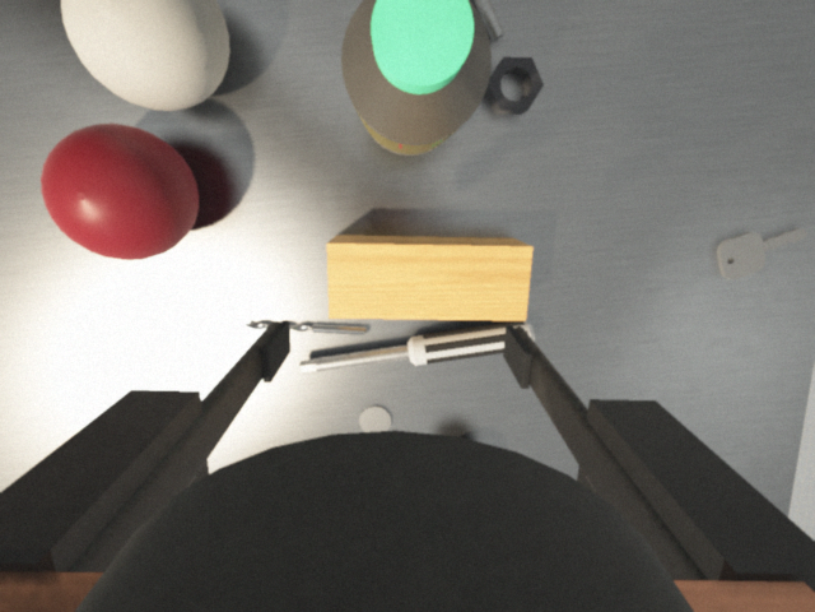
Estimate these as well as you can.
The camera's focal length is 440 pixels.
The distance separating the bottle near column 417, row 66 from the fingertips is 8.5 centimeters.
The approach depth from the fingertips to the nut near column 529, row 82 is about 11.7 centimeters.
Moving straight along its axis, the tool tip reaches the level of the spot at column 347, row 277 after 8.6 centimeters.
The side offset from the fingertips to the drill bit near column 316, row 328 works out to 5.2 centimeters left.
The sideways and vertical offset from the gripper's axis to the coin near column 375, row 418 is 1.7 centimeters left and 10.2 centimeters down.
